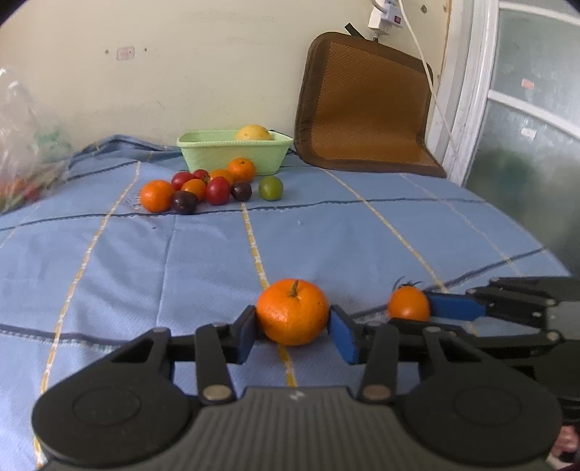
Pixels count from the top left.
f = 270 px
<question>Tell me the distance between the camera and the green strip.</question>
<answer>I can't tell, because I don't see any green strip.</answer>
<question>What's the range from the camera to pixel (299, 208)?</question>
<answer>about 293 mm</answer>
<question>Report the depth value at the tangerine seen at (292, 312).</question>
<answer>about 133 mm</answer>
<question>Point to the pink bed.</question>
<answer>I can't find the pink bed in this picture.</answer>
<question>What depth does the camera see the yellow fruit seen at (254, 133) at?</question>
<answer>about 418 mm</answer>
